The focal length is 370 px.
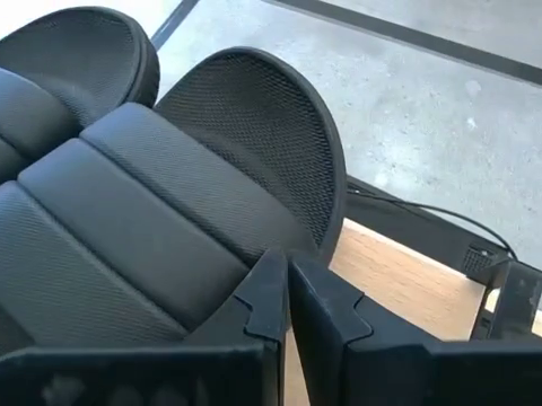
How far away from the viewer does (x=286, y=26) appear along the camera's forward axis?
1571mm

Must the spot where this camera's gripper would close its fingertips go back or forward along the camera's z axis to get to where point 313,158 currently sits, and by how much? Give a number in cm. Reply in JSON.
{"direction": "forward", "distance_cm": 4.2}

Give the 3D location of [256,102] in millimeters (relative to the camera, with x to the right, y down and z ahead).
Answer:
(-7, -46, 166)

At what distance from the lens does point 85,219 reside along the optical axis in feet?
0.406

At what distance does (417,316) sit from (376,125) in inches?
49.94

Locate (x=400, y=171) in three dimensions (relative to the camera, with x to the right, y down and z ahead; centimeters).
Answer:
(43.5, -10.5, 125.4)

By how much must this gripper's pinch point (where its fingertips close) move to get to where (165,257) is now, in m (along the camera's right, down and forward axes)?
(-0.042, 0.000, 0.011)

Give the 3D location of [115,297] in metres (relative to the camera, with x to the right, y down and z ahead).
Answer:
(-0.049, 0.030, 0.115)

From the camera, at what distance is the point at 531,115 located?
129.0 cm

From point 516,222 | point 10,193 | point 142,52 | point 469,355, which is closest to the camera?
point 469,355

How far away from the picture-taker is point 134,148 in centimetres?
13.7

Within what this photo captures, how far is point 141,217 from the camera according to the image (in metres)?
0.126

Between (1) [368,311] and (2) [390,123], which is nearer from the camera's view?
(1) [368,311]

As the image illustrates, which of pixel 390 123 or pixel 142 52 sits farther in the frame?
pixel 390 123

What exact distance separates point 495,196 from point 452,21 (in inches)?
31.99

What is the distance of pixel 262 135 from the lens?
0.532 ft

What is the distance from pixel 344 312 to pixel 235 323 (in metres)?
0.021

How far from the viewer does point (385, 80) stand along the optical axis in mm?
1408

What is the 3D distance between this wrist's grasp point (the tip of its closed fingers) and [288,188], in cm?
4.8

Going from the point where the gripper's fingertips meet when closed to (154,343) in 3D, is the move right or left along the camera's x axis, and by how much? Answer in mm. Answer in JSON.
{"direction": "left", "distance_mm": 42}

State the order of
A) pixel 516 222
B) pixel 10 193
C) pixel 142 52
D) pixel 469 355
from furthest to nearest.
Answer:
pixel 516 222
pixel 142 52
pixel 10 193
pixel 469 355

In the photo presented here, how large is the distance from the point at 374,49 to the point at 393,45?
7.6cm

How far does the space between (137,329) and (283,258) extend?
5.2 cm

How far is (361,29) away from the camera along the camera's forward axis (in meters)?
1.527

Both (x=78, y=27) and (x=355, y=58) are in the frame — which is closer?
(x=78, y=27)

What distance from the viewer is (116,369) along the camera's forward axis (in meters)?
0.034

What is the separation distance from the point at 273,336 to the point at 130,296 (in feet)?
0.235
